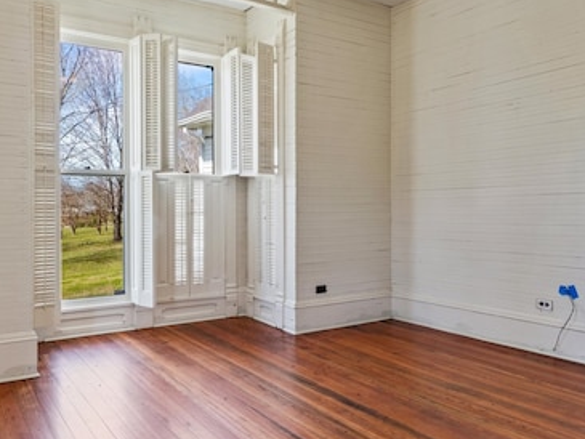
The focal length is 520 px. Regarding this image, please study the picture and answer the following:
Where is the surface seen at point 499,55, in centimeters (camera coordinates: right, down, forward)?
(174, -139, 447)

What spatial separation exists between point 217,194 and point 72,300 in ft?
5.64

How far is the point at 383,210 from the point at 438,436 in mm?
2961

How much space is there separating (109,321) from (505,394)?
10.9 feet

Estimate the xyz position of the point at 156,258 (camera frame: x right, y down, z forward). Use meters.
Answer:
(-1.31, 0.37, 4.85)

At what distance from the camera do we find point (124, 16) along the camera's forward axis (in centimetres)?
467

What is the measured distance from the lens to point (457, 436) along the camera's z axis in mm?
2709

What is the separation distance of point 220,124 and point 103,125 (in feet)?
3.89

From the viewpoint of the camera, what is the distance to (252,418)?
287cm

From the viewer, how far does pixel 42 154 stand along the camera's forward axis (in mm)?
3919

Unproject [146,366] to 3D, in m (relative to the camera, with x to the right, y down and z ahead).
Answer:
(-1.08, 1.08, 3.74)

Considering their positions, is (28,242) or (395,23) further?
(395,23)

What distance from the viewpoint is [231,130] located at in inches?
199

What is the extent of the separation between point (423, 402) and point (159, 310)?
2.75 metres

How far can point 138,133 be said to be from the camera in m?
4.59

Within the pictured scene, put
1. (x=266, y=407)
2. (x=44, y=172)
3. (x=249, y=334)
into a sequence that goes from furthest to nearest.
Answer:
(x=249, y=334) > (x=44, y=172) > (x=266, y=407)

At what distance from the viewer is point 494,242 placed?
4573 millimetres

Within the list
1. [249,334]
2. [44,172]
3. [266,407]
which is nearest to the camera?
[266,407]

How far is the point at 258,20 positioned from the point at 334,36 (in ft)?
2.71

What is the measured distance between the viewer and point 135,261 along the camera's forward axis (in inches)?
187

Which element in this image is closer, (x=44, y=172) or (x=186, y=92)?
(x=44, y=172)

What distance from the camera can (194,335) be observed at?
4.64 m

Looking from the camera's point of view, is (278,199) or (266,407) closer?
(266,407)
